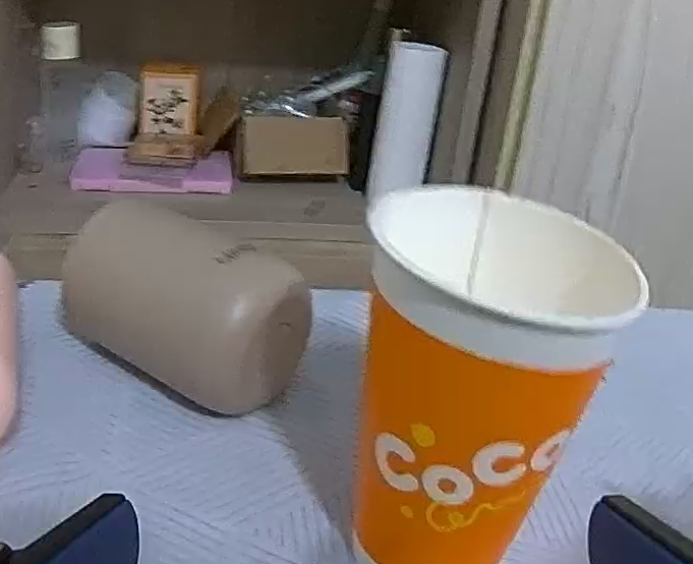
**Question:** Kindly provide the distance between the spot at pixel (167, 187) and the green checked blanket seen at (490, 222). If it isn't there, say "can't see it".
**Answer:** can't see it

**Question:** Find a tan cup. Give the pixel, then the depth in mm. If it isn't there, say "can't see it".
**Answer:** (184, 304), 312 mm

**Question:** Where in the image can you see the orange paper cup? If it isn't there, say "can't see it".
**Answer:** (474, 401)

